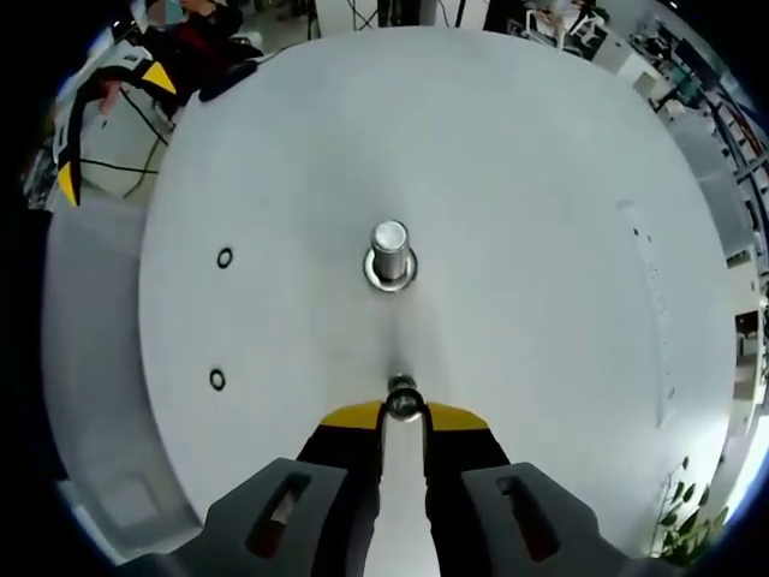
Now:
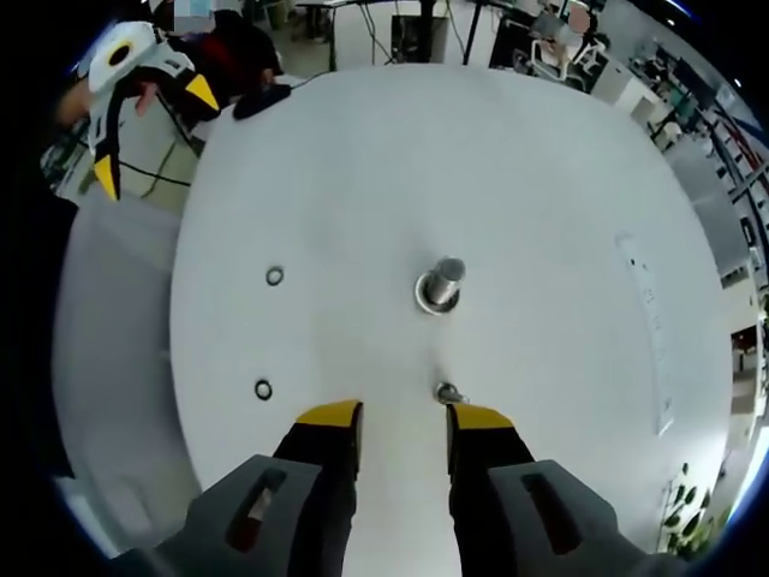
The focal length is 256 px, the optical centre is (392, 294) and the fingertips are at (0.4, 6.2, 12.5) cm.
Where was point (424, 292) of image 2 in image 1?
[374, 267]
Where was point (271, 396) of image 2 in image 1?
[224, 386]
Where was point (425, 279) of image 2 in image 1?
[372, 252]
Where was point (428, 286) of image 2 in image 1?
[376, 260]
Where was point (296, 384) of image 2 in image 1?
[249, 374]
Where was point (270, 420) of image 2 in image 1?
[227, 411]
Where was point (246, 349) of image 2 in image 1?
[202, 337]
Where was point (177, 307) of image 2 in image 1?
[145, 299]
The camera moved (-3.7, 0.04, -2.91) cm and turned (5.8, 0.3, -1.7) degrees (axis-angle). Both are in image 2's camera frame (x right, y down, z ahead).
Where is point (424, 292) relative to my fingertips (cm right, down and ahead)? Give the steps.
In image 1: (374, 267)
Lens distortion: small
Without the rotation = (374, 267) rotated by (-5.8, -0.3, 1.7) degrees = (373, 292)
Shift in x = 373 − 424 = -51 px
Pixels from centre = 373 − 392 = -19 px
Depth = (focal length × move right − pixels from centre × move ahead) / shift = (256 × (-3.7) − (-19) × (-2.91)) / (-51) = (-947.2 − 55.29) / (-51) = -1002.49 / (-51) = 19.7 cm
Right of the camera = (x − centre x) × depth / focal length = (424 − 392) × 19.7 / 256 = 2.5 cm
Down from the camera = (y − centre y) × depth / focal length = (292 − 294) × 19.7 / 256 = -0.2 cm
From the fingertips = (right, down, depth) − fingertips = (2.5, -0.2, 19.7) − (0.4, 6.2, 12.5) = (2.1, -6.4, 7.2) cm
Would closing now pinch that exact spot? no
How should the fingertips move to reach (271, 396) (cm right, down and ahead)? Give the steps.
In image 1: (224, 386)
Lens distortion: too large to triangulate
Estimated depth ≈ 18.9 cm
Right of the camera ≈ -10.4 cm
Down from the camera ≈ 8.8 cm
From the fingertips = (right, down, depth) − fingertips = (-10.4, 8.8, 18.9) − (0.4, 6.2, 12.5) = (-10.8, 2.6, 6.4) cm
Would closing now pinch that exact spot? no
